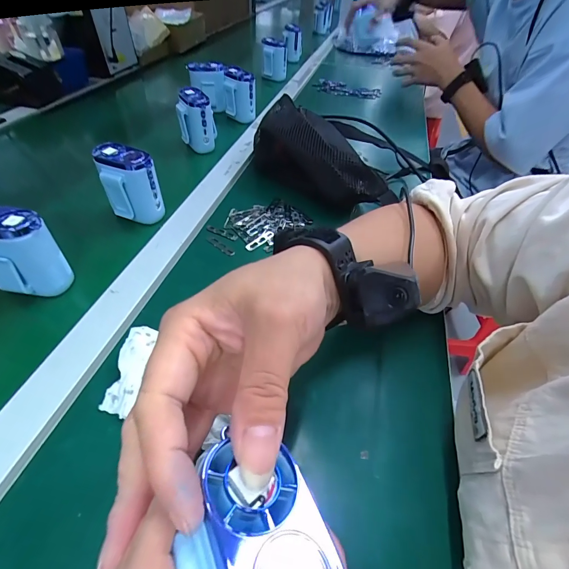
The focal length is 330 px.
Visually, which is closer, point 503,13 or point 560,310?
point 560,310

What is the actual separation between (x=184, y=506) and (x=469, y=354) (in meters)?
1.157

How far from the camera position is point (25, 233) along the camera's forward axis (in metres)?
0.286

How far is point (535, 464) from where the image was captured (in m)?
0.162

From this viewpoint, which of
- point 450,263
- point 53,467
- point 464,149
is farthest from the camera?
point 464,149

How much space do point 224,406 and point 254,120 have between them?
628 mm

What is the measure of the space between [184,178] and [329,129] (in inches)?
11.09

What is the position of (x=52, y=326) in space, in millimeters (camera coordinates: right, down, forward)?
(-246, 45, 349)

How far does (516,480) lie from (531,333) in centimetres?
8.6

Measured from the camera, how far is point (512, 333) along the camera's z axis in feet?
0.718

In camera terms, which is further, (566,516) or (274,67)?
(274,67)

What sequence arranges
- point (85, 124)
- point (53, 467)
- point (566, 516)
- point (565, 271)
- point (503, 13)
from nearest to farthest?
point (566, 516) < point (565, 271) < point (53, 467) < point (503, 13) < point (85, 124)

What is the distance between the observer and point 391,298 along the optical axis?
6.51 inches

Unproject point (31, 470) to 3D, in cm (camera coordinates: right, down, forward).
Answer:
(-17.3, 12.8, 22.6)

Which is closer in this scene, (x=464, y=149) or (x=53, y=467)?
(x=53, y=467)

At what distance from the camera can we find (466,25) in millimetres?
1216

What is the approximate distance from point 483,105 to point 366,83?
447 millimetres

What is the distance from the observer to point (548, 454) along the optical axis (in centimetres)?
15.8

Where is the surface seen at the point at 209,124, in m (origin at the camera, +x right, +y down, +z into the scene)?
(-0.124, -0.265, 0.544)

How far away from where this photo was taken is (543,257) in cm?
20.3

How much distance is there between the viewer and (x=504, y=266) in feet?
0.767

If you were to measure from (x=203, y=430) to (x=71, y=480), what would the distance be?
0.132m

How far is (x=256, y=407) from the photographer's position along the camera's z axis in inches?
4.89
